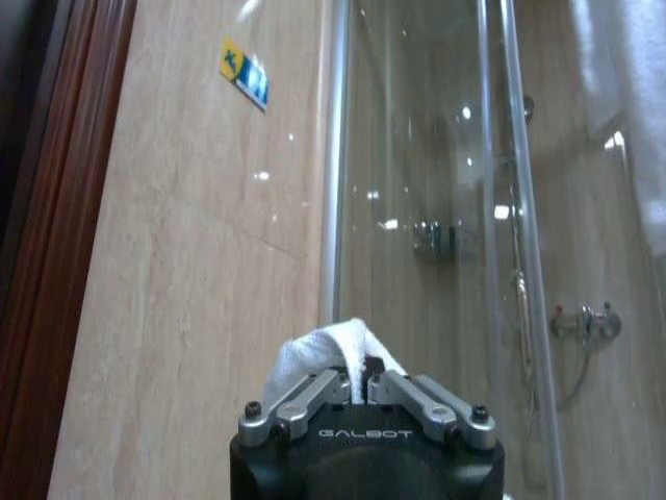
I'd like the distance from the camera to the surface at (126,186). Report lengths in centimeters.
45.9 centimeters
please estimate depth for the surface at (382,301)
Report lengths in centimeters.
75.4 centimeters
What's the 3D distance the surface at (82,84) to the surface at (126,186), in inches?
4.1 inches
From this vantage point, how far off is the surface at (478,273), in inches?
26.1 inches
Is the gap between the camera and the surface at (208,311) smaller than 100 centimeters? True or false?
True
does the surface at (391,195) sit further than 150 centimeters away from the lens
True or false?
False
